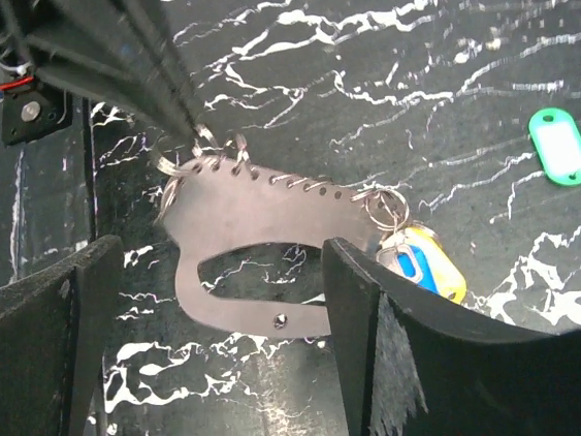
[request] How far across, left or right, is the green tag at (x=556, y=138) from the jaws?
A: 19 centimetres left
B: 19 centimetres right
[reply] B: 19 centimetres right
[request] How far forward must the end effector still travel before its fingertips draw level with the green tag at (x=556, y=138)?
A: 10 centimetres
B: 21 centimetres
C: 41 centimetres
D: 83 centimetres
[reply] A: 10 centimetres
